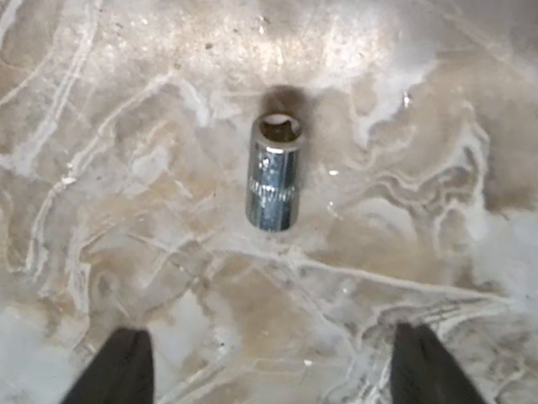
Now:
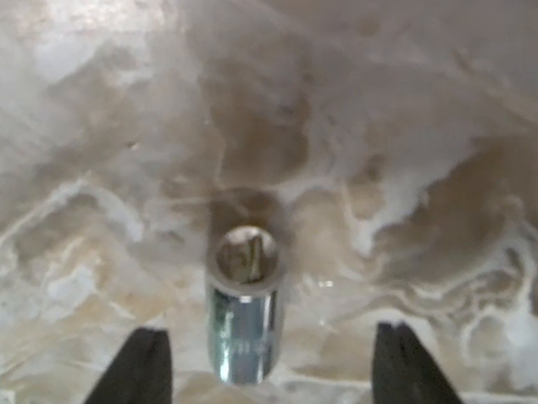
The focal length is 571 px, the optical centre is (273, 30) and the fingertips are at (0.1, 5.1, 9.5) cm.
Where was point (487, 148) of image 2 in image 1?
[447, 60]
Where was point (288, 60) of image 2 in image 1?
out of view
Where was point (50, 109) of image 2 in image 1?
[158, 16]
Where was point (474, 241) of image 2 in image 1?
[440, 139]
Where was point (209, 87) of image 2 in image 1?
[264, 4]
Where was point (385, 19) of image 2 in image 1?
out of view
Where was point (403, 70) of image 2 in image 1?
out of view
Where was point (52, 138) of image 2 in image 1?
[156, 38]
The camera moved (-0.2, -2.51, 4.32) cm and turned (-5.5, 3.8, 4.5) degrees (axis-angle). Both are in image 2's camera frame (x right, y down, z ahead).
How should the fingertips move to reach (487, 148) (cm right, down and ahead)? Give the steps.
Match in image 1: (447, 60)
Lens distortion: small
Without the rotation = (447, 60) rotated by (5.5, -3.8, -4.5) degrees = (406, -7)
Disparity in y = -7 - 148 = -155 px
Pixels from centre = -7 - 30 = -37 px
Depth = (focal length · move down - pixels from centre · move ahead) / disparity = (571 · (-2.51) - (-37) · 4.32) / (-155) = (-1433.21 - (-159.84)) / (-155) = -1273.37 / (-155) = 8.2 cm
Right of the camera = (x - centre x) · depth / focal length = (487 - 273) · 8.2 / 571 = 3.1 cm
Down from the camera = (y - centre y) · depth / focal length = (148 - 30) · 8.2 / 571 = 1.7 cm
From the fingertips = (right, down, depth) - fingertips = (3.1, 1.7, 8.2) - (0.1, 5.1, 9.5) = (3.0, -3.4, -1.3) cm
Between the fingers? no
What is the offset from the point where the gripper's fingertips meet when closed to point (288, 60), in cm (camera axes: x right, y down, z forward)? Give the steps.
Match in image 1: out of view, so can't triangulate
Estimated depth ≈ 8.0 cm
Right of the camera = (x - centre x) · depth / focal length = (288 - 273) · 8.0 / 571 = 0.2 cm
Down from the camera = (y - centre y) · depth / focal length = (60 - 30) · 8.0 / 571 = 0.4 cm
From the fingertips = (right, down, depth) - fingertips = (0.2, 0.4, 8.0) - (0.1, 5.1, 9.5) = (0.1, -4.7, -1.5) cm
Between the fingers? no
